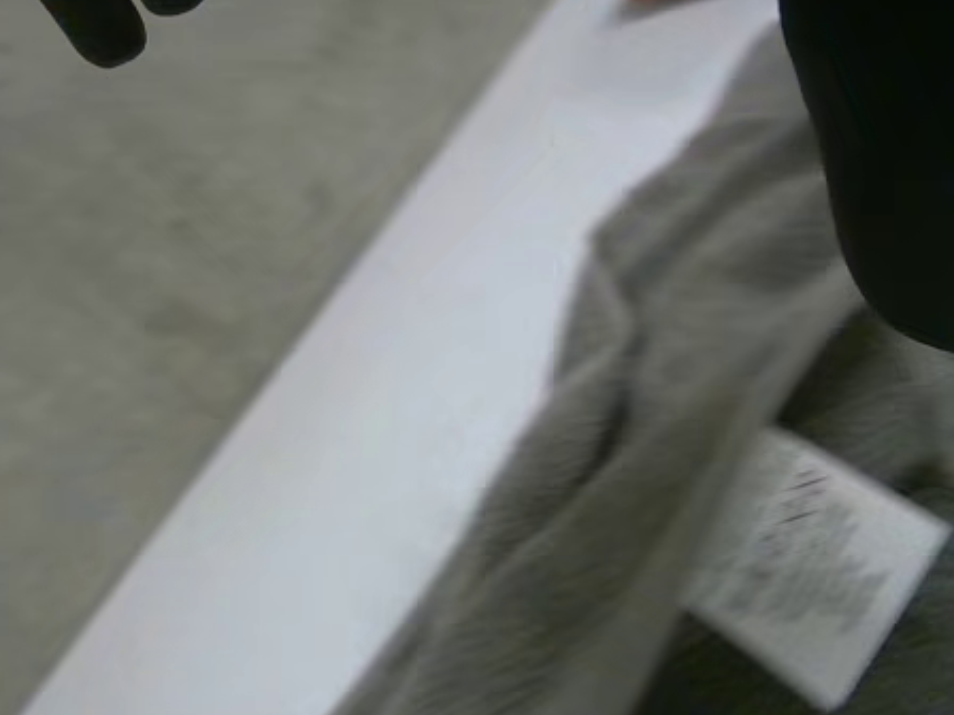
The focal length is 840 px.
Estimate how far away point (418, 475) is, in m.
0.481
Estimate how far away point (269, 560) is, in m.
0.535
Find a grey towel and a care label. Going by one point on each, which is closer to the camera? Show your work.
Grey towel: at (718, 324), depth ~ 37.2 cm
Care label: at (816, 558), depth ~ 26.5 cm
Depths: 26.5 < 37.2
Closer to the camera: care label
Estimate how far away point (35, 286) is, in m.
0.667
